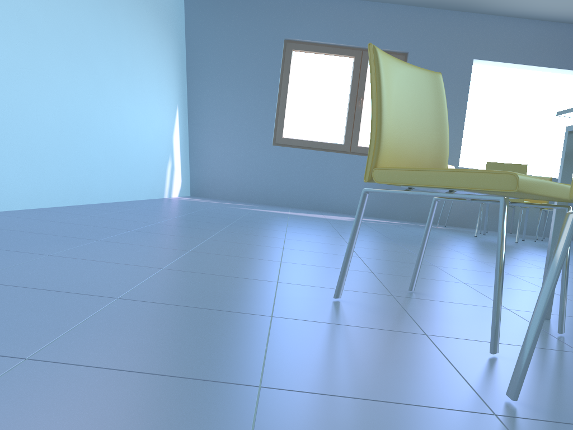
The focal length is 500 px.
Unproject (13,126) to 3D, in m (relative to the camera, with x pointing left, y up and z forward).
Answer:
(1.35, 0.44, 2.46)

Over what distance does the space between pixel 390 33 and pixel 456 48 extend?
79cm

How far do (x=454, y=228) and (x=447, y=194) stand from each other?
465cm

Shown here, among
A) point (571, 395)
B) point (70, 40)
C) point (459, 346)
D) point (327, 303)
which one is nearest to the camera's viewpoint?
point (571, 395)

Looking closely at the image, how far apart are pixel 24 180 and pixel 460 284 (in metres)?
2.20

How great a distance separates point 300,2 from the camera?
19.0 feet

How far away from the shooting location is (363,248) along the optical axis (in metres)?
2.63

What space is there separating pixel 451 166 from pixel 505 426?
16.9 feet

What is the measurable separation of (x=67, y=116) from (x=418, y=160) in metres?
2.31

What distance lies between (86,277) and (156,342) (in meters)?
0.51

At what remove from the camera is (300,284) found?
1.52m

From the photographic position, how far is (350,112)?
5931 millimetres

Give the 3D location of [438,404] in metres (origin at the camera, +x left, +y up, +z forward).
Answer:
(-0.23, -0.29, 0.75)

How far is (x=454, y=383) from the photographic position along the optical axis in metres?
0.85

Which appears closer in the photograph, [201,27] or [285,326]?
[285,326]

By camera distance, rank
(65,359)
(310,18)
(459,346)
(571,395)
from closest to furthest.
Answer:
(65,359), (571,395), (459,346), (310,18)

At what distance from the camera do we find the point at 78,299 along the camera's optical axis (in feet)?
3.55

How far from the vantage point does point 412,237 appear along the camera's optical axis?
3.75 meters

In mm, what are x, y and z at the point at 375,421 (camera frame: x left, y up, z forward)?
(-120, -280, 671)

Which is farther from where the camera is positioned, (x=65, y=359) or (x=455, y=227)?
(x=455, y=227)

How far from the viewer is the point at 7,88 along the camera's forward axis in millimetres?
2384

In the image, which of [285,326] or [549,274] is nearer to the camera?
[549,274]

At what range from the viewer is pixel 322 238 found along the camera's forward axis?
293 cm
